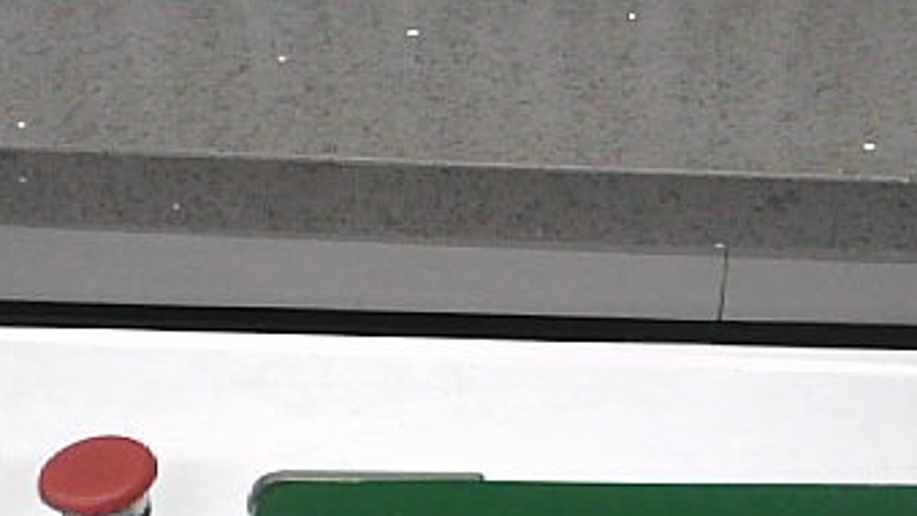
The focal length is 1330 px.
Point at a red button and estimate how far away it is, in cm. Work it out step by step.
Pixel: (99, 473)
Edge pixels: (39, 475), (155, 475)
Span in the image = 155 - 39 = 116 px
True span ~ 3.8 cm
Distance = focal length * true span / span in the image = 1330 * 3.8 / 116 = 43.6 cm
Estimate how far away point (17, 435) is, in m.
0.585
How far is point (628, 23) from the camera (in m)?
0.751
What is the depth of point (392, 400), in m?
0.612
